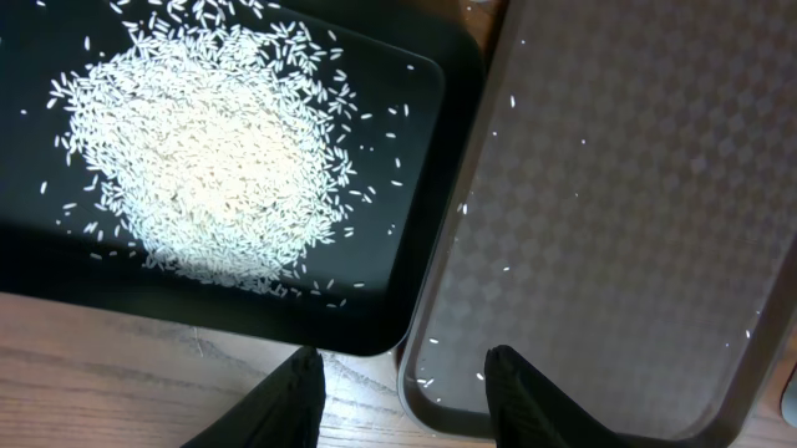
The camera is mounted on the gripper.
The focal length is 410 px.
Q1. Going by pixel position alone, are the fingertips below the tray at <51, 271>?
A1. yes

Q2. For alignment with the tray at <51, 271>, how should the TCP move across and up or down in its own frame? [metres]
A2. 0.190 m left, 0.047 m down

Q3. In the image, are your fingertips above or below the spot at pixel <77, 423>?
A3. above

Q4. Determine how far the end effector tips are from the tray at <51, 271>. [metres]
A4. 0.226 m

